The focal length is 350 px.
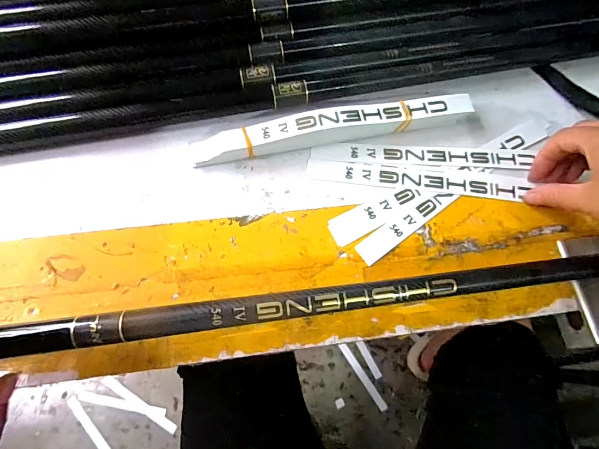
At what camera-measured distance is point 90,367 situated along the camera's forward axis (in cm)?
25.5

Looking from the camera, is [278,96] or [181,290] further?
[278,96]

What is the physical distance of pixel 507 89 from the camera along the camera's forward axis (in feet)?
1.15

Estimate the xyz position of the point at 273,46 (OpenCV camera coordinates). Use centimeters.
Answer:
(-2.5, -17.0, 33.6)

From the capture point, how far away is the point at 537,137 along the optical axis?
1.078ft

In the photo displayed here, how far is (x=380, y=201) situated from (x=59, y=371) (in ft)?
0.92

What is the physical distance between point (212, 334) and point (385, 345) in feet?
2.52

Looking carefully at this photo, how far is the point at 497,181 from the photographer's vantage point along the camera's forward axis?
314 mm

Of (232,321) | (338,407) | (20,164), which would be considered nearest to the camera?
(232,321)

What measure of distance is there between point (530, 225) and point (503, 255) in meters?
0.04

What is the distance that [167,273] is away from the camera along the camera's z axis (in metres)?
0.28

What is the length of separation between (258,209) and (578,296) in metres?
0.27

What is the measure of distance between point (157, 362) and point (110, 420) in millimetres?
811

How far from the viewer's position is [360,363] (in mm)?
931

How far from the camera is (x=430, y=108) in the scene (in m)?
0.32

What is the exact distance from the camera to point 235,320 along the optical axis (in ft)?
0.77

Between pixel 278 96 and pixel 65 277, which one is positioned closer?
pixel 65 277

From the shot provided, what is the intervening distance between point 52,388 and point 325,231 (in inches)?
38.30

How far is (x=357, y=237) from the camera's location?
294mm

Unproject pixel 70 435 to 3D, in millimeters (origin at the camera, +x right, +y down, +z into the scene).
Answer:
(-558, 515, 856)

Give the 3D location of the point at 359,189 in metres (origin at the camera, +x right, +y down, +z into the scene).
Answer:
(0.053, -0.031, 0.310)

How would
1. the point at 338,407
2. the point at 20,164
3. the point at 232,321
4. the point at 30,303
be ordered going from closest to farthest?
1. the point at 232,321
2. the point at 30,303
3. the point at 20,164
4. the point at 338,407

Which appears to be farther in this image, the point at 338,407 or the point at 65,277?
the point at 338,407
